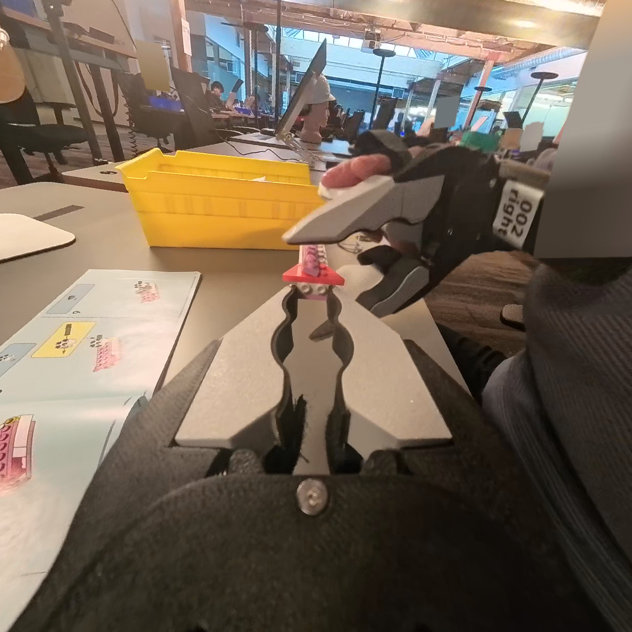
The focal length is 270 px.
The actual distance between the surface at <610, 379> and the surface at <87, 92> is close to 431.1 centimetres.
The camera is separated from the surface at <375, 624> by 3.7 centimetres.
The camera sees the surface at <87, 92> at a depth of 273.4 centimetres.
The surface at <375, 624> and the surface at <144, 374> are 21.9 centimetres apart.
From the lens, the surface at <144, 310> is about 26.8 centimetres away.
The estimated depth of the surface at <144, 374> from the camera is 20.5 centimetres.
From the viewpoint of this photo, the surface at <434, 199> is 16.1 centimetres away.
